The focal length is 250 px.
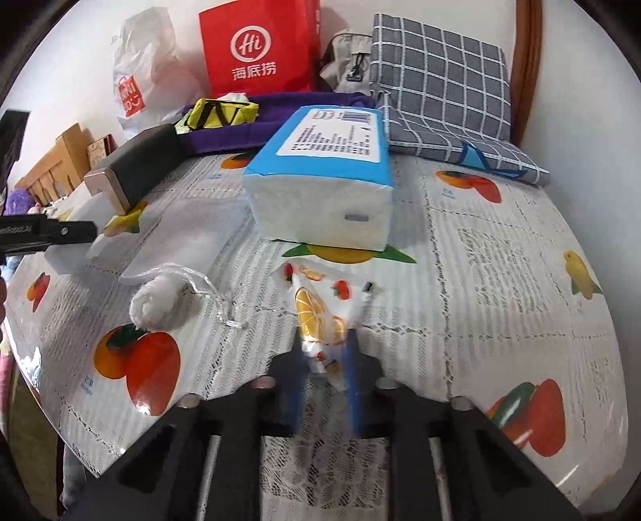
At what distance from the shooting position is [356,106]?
0.314 metres

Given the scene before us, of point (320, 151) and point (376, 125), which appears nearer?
point (320, 151)

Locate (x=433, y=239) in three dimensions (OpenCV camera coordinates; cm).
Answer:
(8.2, -2.5, 17.4)

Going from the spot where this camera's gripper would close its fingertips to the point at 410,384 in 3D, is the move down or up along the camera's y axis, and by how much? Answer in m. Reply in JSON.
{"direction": "down", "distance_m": 0.020}

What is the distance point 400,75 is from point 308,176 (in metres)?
0.332

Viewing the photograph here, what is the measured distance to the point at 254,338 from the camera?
128mm

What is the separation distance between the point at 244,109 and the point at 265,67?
0.166 m

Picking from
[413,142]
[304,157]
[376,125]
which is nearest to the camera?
[304,157]

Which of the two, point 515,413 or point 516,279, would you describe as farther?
point 516,279

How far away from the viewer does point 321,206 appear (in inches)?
5.62

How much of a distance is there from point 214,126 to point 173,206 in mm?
174

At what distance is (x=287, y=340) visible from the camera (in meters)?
0.128

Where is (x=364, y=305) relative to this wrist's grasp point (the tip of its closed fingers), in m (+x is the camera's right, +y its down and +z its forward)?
(0.021, -0.018, 0.011)

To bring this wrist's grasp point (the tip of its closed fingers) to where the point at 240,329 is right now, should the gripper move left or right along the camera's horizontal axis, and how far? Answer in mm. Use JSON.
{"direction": "left", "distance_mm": 49}

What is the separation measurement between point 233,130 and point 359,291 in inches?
9.95

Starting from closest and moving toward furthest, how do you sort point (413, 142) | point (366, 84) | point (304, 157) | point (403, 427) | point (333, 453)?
1. point (403, 427)
2. point (333, 453)
3. point (304, 157)
4. point (413, 142)
5. point (366, 84)

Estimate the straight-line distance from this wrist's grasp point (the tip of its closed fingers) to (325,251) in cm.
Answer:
6.2

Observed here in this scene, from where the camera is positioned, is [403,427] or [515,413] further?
[515,413]

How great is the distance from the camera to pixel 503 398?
0.326ft

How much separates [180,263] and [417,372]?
0.559 feet

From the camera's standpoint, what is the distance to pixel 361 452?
92mm

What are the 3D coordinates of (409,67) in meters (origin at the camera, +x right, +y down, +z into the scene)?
(0.134, -0.328, 0.276)

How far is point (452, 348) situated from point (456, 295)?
0.037 metres

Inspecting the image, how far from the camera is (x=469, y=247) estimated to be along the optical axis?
0.553 ft

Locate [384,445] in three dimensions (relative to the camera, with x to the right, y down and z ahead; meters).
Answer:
(0.028, 0.082, 0.093)

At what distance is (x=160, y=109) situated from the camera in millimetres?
356

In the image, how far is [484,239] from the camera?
0.576 ft
